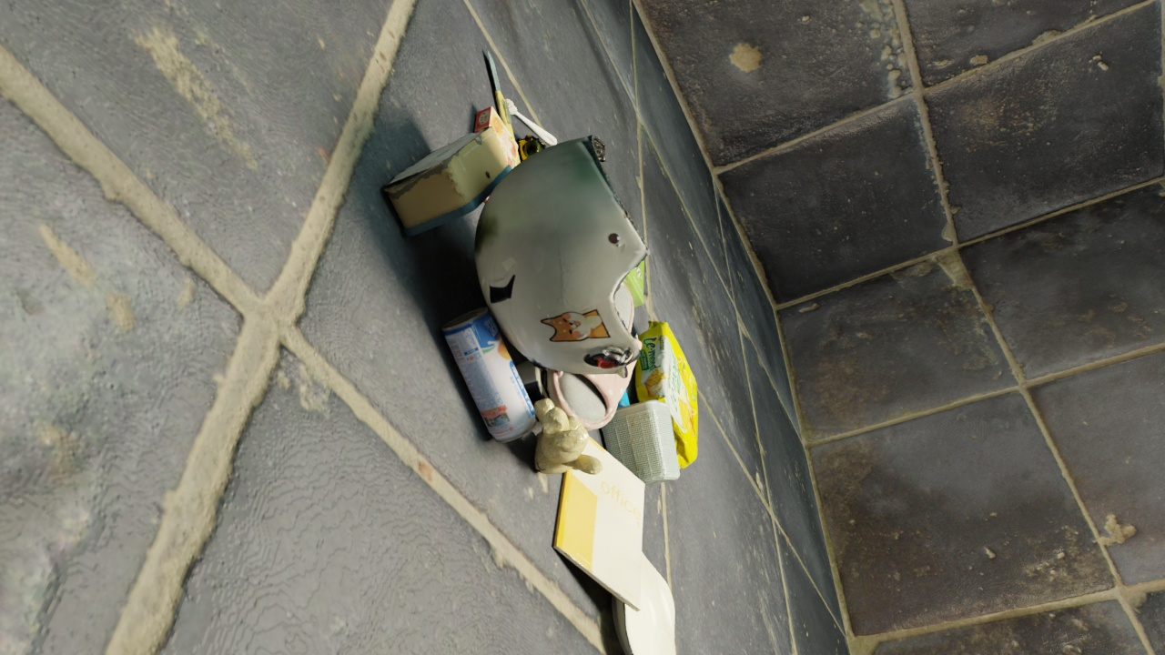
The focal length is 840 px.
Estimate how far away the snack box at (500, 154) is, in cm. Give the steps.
Opposite edges: (476, 114), (489, 195)
Physical size ~ 11.0 cm
Size in the image = sqrt((489 - 476)**2 + (195 - 114)**2) = 82 px
Depth = focal length * physical size / size in the image = 840 * 11.0 / 82 = 112.7 cm
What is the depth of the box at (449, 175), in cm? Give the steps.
Opposite edges: (394, 212), (507, 153)
Physical size ~ 13.6 cm
Size in the image = sqrt((507 - 394)**2 + (212 - 153)**2) = 127 px
Depth = focal length * physical size / size in the image = 840 * 13.6 / 127 = 90.0 cm
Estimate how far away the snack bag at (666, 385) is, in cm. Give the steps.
Opposite edges: (640, 335), (695, 459)
Physical size ~ 23.6 cm
Size in the image = sqrt((695 - 640)**2 + (459 - 335)**2) = 136 px
Depth = focal length * physical size / size in the image = 840 * 23.6 / 136 = 145.8 cm
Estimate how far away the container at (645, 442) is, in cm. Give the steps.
Opposite edges: (632, 404), (647, 484)
Physical size ~ 11.8 cm
Size in the image = sqrt((647 - 632)**2 + (484 - 404)**2) = 81 px
Depth = focal length * physical size / size in the image = 840 * 11.8 / 81 = 122.4 cm
